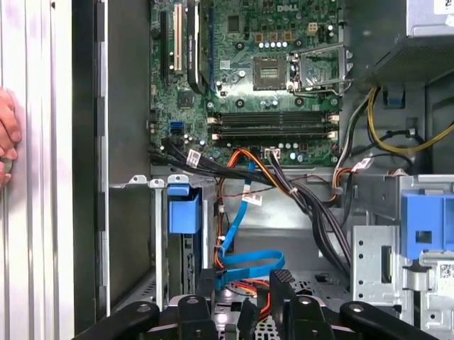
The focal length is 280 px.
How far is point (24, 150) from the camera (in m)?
0.419
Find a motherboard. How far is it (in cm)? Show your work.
Position in the image: (246, 71)
Edge pixels: (151, 83), (344, 83)
Size in the image = 344 - 151 = 193 px
Physical size ~ 24.9 cm
Distance = focal length * physical size / size in the image = 280 * 24.9 / 193 = 36.1 cm
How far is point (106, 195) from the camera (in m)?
0.226
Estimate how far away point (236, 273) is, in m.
0.196
